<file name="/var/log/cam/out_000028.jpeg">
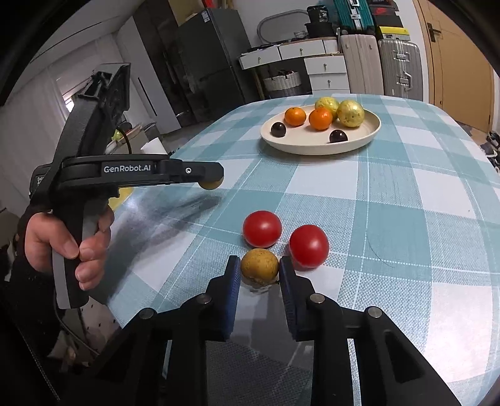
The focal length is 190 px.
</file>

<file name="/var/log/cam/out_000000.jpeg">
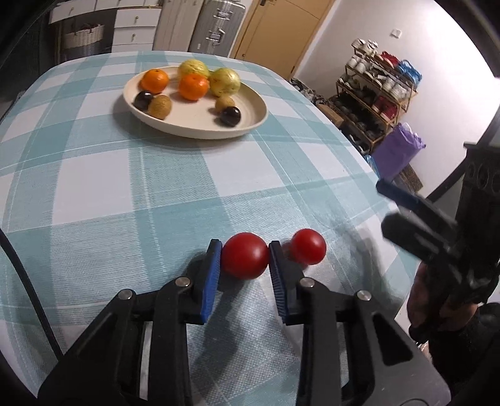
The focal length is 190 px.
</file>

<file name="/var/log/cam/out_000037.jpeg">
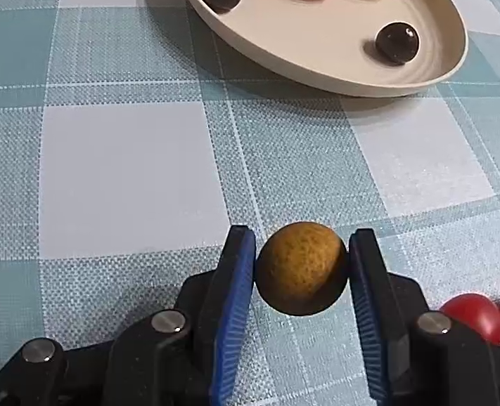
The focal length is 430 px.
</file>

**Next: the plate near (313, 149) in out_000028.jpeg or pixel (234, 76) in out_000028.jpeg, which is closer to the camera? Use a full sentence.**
Between the plate near (313, 149) in out_000028.jpeg and pixel (234, 76) in out_000028.jpeg, the lens is nearest to the plate near (313, 149) in out_000028.jpeg.

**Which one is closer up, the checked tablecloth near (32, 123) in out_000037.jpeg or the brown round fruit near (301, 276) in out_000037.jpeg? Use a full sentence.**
Of the checked tablecloth near (32, 123) in out_000037.jpeg and the brown round fruit near (301, 276) in out_000037.jpeg, the one in front from the camera's view is the brown round fruit.

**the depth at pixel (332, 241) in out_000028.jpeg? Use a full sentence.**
From where the picture was taken, pixel (332, 241) in out_000028.jpeg is about 0.161 m away.

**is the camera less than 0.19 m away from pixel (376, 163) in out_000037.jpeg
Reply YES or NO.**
NO.

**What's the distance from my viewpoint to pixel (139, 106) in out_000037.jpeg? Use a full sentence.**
Looking through the camera, pixel (139, 106) in out_000037.jpeg is about 0.225 m away.

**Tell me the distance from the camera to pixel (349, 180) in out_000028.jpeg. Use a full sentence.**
Measured from the camera, pixel (349, 180) in out_000028.jpeg is 0.206 m away.

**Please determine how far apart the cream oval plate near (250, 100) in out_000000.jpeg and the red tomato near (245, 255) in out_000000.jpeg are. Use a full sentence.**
The red tomato near (245, 255) in out_000000.jpeg lies at a distance from the cream oval plate near (250, 100) in out_000000.jpeg of about 0.297 m.

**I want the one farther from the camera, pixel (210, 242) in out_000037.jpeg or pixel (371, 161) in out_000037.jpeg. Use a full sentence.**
Of pixel (210, 242) in out_000037.jpeg and pixel (371, 161) in out_000037.jpeg, the one sitting further away is pixel (371, 161) in out_000037.jpeg.

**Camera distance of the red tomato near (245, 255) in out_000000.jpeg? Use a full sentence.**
The scene depth at the red tomato near (245, 255) in out_000000.jpeg is 0.114 m.

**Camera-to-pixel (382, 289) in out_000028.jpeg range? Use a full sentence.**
Pixel (382, 289) in out_000028.jpeg lies at roughly 0.116 m from the camera.

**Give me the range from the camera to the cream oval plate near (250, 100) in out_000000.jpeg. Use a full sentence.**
The cream oval plate near (250, 100) in out_000000.jpeg lies at roughly 0.322 m from the camera.

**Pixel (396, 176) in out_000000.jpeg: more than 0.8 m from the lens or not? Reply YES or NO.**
YES.

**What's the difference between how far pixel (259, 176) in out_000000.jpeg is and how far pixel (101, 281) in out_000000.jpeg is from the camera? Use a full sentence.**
The difference in camera distance, pixel (259, 176) in out_000000.jpeg minus pixel (101, 281) in out_000000.jpeg, is 0.131 m.

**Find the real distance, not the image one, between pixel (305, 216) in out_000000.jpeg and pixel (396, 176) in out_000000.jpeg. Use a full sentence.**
The segment joining pixel (305, 216) in out_000000.jpeg and pixel (396, 176) in out_000000.jpeg has a length of 1.901 m.

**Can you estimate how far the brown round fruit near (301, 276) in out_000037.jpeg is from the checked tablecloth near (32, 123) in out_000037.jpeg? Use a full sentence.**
The Euclidean distance from the checked tablecloth near (32, 123) in out_000037.jpeg to the brown round fruit near (301, 276) in out_000037.jpeg measures 0.163 m.

